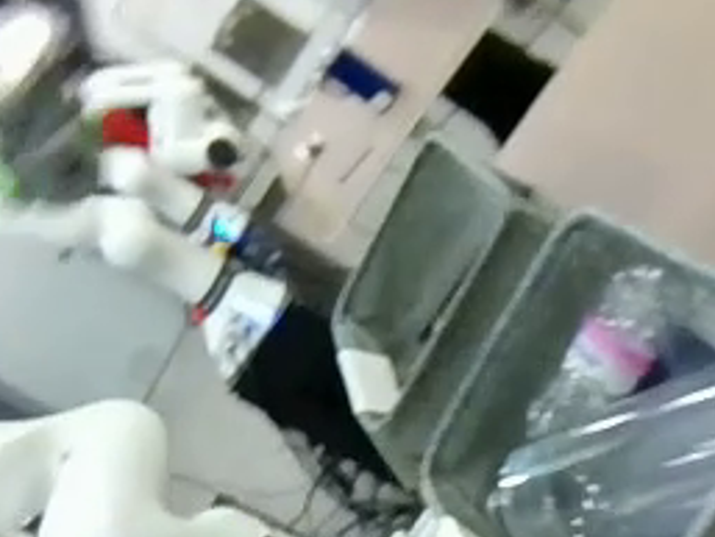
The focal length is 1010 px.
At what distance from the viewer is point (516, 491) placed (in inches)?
28.04

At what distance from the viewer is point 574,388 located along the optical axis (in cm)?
70.6

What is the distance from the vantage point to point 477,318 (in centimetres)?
83.1

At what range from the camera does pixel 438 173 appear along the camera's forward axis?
1.04 meters

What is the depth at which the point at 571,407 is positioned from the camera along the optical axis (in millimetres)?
702

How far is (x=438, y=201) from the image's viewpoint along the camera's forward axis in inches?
41.25

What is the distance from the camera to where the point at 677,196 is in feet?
2.86
